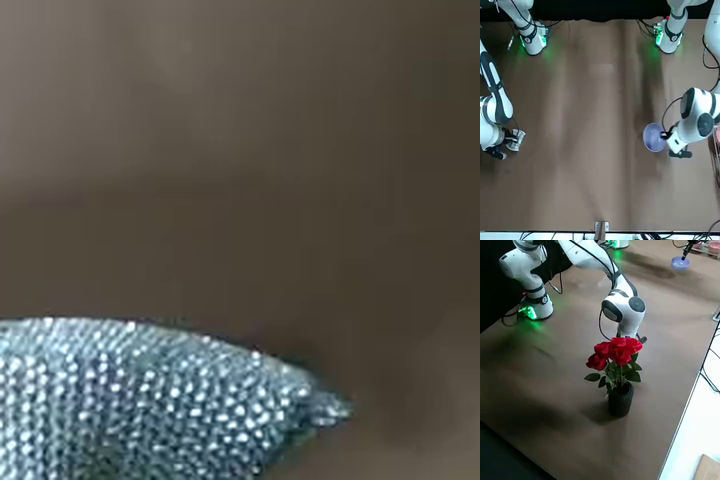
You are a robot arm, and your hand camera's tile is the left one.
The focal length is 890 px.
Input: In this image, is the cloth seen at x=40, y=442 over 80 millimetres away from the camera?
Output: Yes.
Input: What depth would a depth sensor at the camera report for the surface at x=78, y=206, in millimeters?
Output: 149 millimetres.
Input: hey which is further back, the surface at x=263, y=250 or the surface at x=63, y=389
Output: The surface at x=263, y=250.
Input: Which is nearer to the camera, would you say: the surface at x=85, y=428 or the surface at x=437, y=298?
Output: The surface at x=85, y=428.
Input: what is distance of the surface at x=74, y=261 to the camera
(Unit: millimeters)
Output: 151 millimetres.
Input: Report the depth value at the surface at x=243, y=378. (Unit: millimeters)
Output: 131 millimetres.
